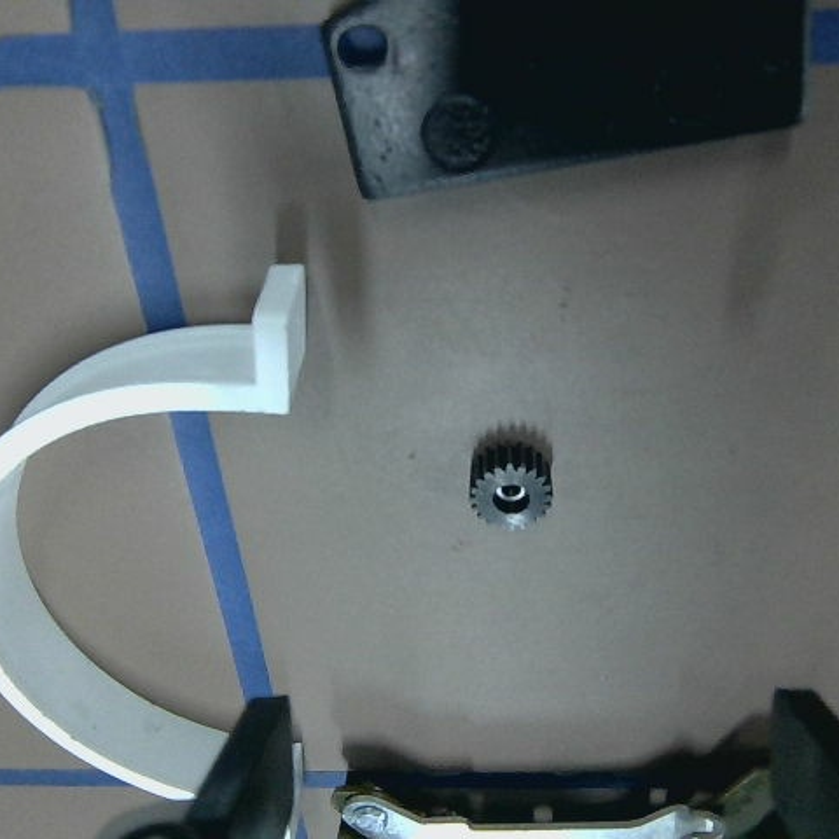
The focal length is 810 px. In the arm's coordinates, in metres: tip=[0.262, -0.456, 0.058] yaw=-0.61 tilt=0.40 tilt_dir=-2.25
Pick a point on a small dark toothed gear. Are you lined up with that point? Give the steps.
Small dark toothed gear: at (513, 481)
Spot straight below the gripper: (519, 533)
Gap right in the picture ≈ -0.001 m
Gap up in the picture ≈ 0.016 m
Picture right, in the arm's axes = (cos(yaw), sin(yaw)) = (cos(-0.61), sin(-0.61)) = (0.820, -0.573)
Picture up, in the arm's axes = (-sin(yaw), cos(yaw)) = (0.573, 0.820)
Move = gap right × picture right + gap up × picture up = -0.001 × (0.820, -0.573) + 0.016 × (0.573, 0.820) = (0.008, 0.014) m
Target = tip + move = (0.262, -0.456) + (0.008, 0.014) = (0.270, -0.442) m
Length of the move = √(0.008² + 0.014²) = 0.016 m
Lined up (within 0.02 m)? 0.016 < 0.02, so yes
